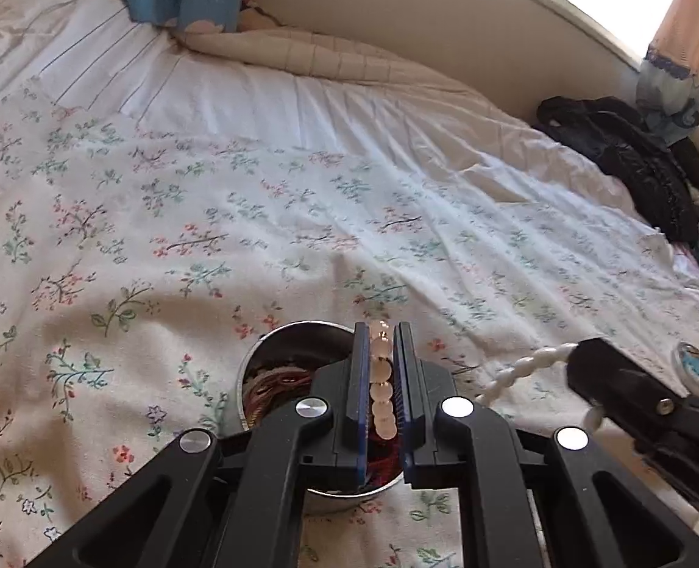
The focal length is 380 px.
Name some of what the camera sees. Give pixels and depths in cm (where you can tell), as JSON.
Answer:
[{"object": "pink bracelet", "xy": [383, 391]}, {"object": "tin", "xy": [281, 380], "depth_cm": 20.2}]

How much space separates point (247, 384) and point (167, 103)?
1.569 ft

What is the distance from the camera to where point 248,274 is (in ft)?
0.819

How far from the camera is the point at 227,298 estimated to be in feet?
0.759

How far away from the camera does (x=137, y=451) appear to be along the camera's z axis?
0.492ft

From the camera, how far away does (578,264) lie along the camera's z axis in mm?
454

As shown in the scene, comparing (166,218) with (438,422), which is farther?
(166,218)

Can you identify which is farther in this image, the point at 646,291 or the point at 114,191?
the point at 646,291

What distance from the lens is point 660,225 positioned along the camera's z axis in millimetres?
663

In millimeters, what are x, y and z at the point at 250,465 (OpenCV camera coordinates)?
(-20, 36, 67)

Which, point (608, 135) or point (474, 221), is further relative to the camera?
point (608, 135)

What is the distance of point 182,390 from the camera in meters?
0.187

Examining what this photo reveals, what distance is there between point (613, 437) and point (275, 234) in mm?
318

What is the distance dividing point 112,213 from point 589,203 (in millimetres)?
799

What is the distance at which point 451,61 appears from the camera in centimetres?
88.3

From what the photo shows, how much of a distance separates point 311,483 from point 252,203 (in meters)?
0.307

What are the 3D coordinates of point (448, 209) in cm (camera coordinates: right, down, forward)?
(11.9, -8.9, 43.7)

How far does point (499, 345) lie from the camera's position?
267 millimetres
